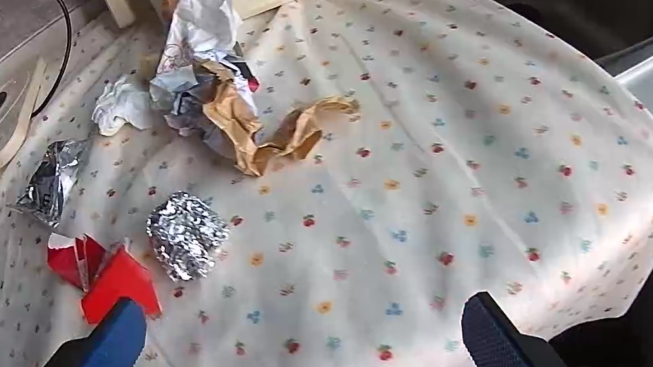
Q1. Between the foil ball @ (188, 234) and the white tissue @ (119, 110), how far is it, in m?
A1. About 0.172 m.

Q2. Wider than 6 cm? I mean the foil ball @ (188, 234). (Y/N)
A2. N.

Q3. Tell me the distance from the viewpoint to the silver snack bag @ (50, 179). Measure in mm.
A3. About 291 mm.

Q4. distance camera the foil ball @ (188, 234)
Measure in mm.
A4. About 212 mm.

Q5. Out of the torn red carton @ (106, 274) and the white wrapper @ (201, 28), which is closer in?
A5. The torn red carton.

